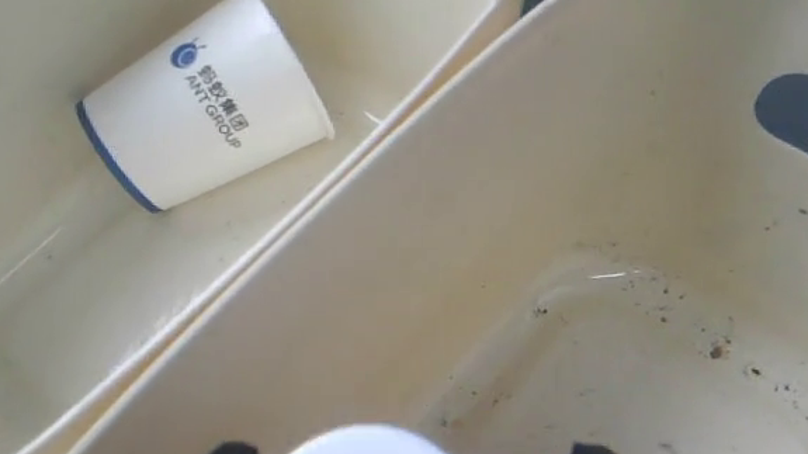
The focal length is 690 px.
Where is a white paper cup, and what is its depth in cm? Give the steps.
Position in the image: (204, 103)
Edge pixels: (109, 170), (297, 56)
Size in the image = sqrt((297 - 109)^2 + (170 - 56)^2) = 220 px
True size: about 8.8 cm
Depth = focal length * true size / size in the image = 690 * 8.8 / 220 = 27.6 cm
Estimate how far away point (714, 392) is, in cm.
26.4
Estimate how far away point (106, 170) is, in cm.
31.3
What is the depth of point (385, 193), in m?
0.162
